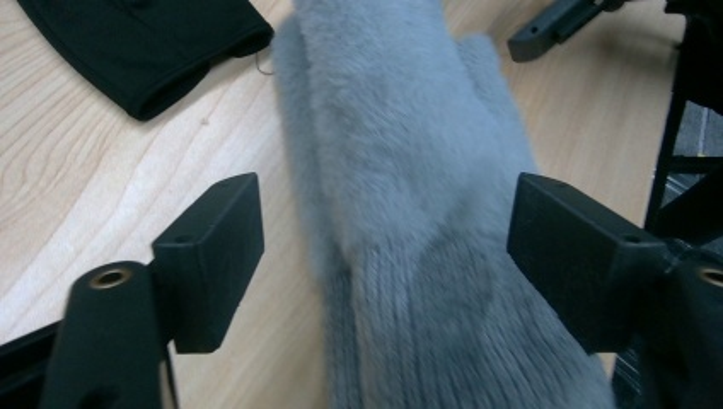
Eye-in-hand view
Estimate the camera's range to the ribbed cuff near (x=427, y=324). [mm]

127 millimeters

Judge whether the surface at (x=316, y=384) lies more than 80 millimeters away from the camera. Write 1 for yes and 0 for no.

1

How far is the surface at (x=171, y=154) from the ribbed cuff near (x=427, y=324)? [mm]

140 millimeters

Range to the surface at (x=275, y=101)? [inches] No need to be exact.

8 inches

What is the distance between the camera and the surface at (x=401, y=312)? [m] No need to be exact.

0.13 meters

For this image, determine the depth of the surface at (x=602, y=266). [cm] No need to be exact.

7 centimeters

